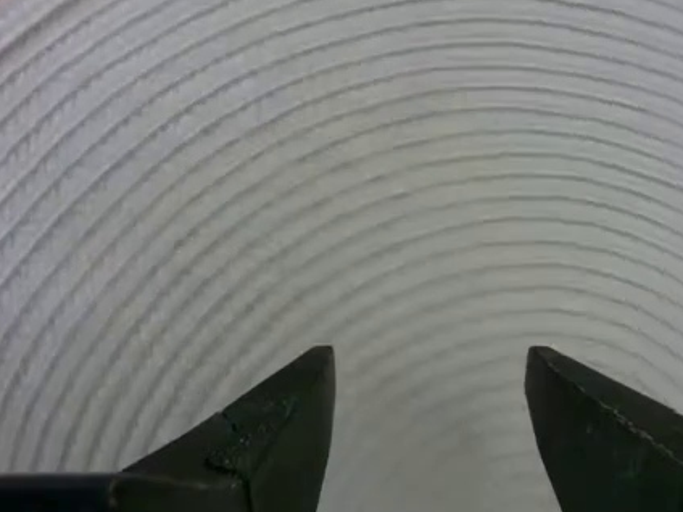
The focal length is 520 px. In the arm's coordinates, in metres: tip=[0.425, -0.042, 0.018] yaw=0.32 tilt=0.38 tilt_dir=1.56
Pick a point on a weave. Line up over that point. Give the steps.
Weave: at (427, 224)
Where the gripper would land: (416, 355)
Gap right in the picture ≈ 0.002 m
Gap up in the picture ≈ 0.032 m
Picture right, in the arm's axes = (cos(yaw), sin(yaw)) = (cos(0.32), sin(0.32)) = (0.949, 0.315)
Picture up, in the arm's axes = (-sin(yaw), cos(yaw)) = (-0.315, 0.949)
Move = gap right × picture right + gap up × picture up = 0.002 × (0.949, 0.315) + 0.032 × (-0.315, 0.949) = (-0.008, 0.031) m
Goal = tip + move = (0.425, -0.042) + (-0.008, 0.031) = (0.417, -0.011) m
Distance to move = √((-0.008)² + 0.031²) = 0.032 m
Lined up to begin with (within 0.02 m)? 0.032 ≥ 0.02, so no
